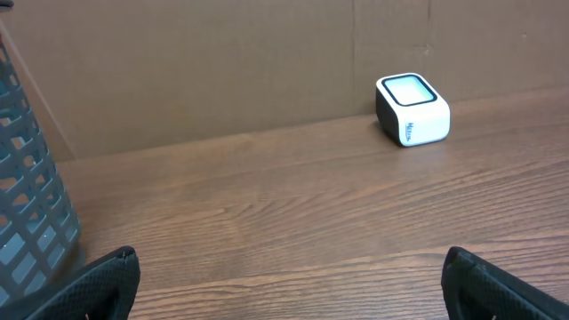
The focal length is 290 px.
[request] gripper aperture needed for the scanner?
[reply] My estimate is 113 millimetres.
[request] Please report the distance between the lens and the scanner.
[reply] Approximately 459 millimetres.
